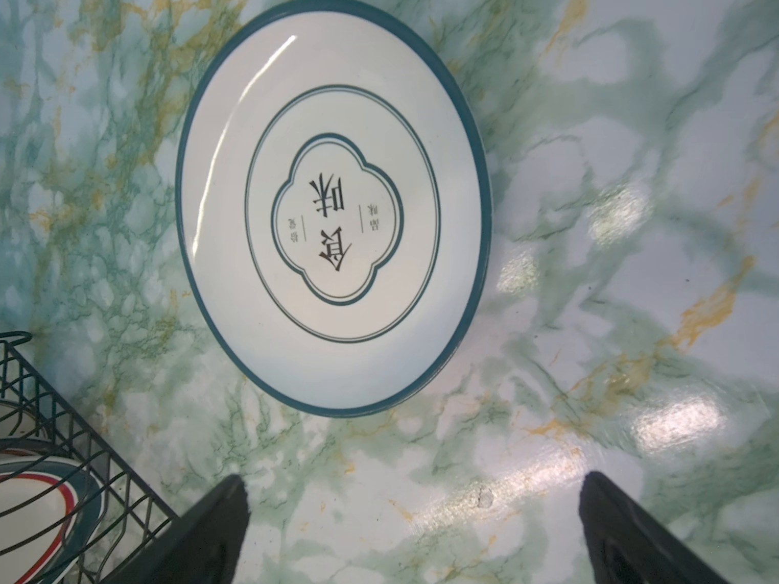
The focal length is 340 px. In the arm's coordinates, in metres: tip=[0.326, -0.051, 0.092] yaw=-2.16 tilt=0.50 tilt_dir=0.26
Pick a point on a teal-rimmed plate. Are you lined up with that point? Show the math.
Teal-rimmed plate: pixel (335, 211)
Where the gripper would land: (471, 381)
Error right in the image ≈ -0.069 m
Error up in the image ≈ 0.079 m
Image right, in the arm's axes = (cos(yaw), sin(yaw)) = (cos(-2.16), sin(-2.16)) = (-0.556, -0.831)
Image up, in the arm's axes = (-sin(yaw), cos(yaw)) = (0.831, -0.556)
Move = error right × image right + error up × image up = -0.069 × (-0.556, -0.831) + 0.079 × (0.831, -0.556) = (0.104, 0.013) m
Target = tip + move = (0.326, -0.051) + (0.104, 0.013) = (0.430, -0.038) m
Distance to move = √(0.104² + 0.013²) = 0.105 m
Lined up (within 0.02 m)? 0.105 ≥ 0.02, so no
